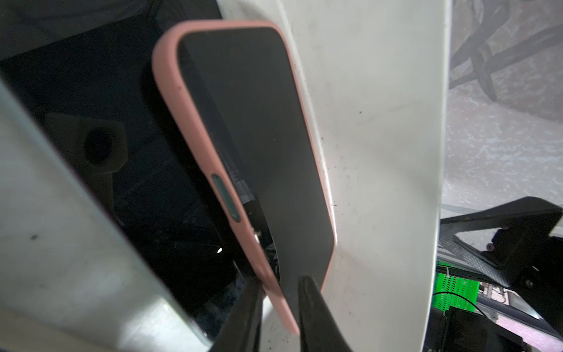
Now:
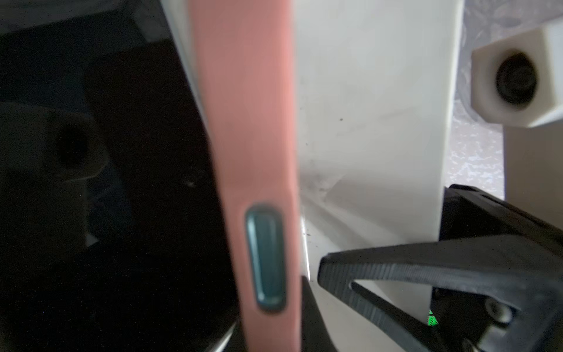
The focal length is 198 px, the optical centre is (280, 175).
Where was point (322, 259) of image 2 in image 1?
moved
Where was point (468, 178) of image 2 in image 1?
[486, 162]
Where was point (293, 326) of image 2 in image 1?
moved
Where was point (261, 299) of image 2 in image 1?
moved
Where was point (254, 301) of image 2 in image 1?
moved
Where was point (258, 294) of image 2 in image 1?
moved
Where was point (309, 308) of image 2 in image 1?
on the gripper
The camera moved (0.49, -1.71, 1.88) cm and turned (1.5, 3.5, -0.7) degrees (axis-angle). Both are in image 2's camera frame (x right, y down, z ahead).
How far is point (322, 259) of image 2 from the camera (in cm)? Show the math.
Match in image 1: it moved, so can't triangulate
Depth by eye ≈ 9.4 cm
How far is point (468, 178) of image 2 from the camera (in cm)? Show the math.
Match in image 1: (486, 162)
Lens distortion: small
Corrected for the turn = (486, 162) rotated by (-1.5, -3.5, 0.7) degrees = (462, 170)
Parallax in y = 170 − 178 = -8 px, too small to triangulate
Depth by eye ≈ 43.5 cm
